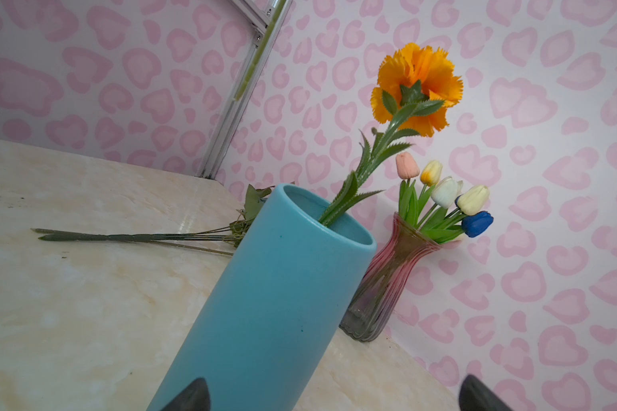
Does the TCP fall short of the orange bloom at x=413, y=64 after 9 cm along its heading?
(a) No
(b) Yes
b

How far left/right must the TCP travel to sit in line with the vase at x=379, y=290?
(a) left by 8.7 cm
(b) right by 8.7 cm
b

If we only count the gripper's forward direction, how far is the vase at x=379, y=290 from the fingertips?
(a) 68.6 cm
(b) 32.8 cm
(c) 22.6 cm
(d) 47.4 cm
b

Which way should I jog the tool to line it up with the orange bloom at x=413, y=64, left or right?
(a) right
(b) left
a

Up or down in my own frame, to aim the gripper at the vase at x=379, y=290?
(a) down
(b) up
a

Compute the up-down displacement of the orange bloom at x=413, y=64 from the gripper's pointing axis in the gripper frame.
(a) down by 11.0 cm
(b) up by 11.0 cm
b

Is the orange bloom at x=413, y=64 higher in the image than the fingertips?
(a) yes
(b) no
a

